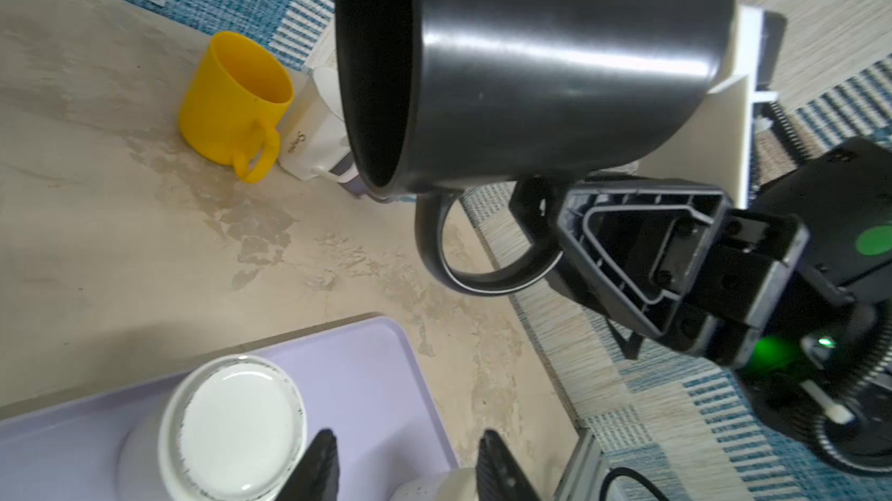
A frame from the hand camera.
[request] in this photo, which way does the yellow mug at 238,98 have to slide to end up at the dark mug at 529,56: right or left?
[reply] Right.
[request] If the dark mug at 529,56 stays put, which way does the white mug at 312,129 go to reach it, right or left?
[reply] Right.
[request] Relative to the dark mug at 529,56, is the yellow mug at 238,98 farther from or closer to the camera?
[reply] Farther.
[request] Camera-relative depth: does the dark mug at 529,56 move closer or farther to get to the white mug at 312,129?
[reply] Farther.
